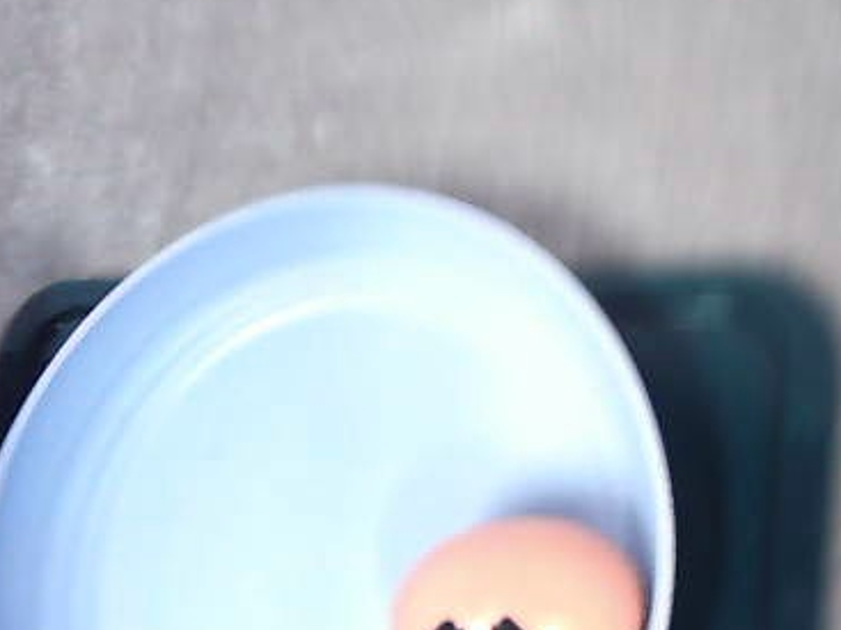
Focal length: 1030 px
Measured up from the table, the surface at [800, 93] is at 0.0 centimetres.
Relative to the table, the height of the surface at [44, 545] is 2.2 centimetres.
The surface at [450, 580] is 4.5 centimetres above the table.
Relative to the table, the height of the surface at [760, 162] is 0.0 centimetres.
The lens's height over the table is 25.8 centimetres.
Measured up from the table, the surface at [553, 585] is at 4.2 centimetres.
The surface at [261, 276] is 2.1 centimetres above the table.
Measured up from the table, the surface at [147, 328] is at 2.5 centimetres.
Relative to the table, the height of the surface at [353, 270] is 1.9 centimetres.
